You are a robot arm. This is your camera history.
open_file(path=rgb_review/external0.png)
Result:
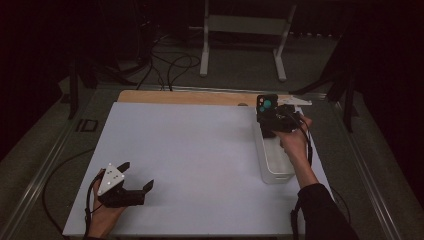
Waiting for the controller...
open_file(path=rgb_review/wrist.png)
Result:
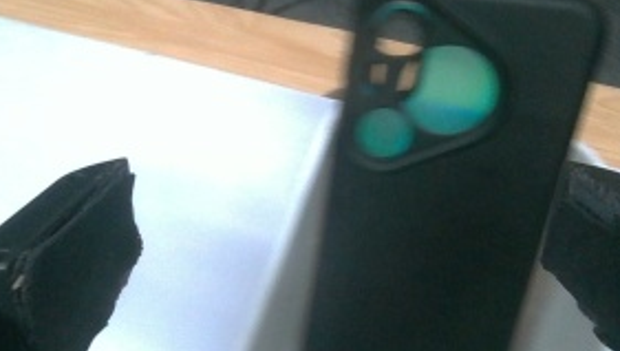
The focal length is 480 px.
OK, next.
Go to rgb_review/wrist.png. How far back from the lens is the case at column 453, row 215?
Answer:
The case at column 453, row 215 sits about 172 millimeters away.
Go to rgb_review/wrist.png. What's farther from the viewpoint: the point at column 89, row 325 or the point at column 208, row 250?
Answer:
The point at column 208, row 250, it's more distant.
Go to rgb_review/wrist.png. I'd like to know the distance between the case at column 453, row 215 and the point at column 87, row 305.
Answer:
Somewhere around 129 millimeters.
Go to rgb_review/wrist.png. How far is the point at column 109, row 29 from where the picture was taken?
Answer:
Somewhere near 397 millimeters.
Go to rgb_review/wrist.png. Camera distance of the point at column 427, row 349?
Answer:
188 millimeters, roughly.
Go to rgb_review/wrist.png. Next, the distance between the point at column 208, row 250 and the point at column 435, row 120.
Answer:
Around 143 millimeters.
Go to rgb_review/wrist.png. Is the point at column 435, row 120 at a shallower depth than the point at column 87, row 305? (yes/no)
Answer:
no
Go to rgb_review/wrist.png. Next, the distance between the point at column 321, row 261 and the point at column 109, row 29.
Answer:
It comes to 315 millimeters.
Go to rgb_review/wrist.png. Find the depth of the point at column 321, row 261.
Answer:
188 millimeters from the camera.
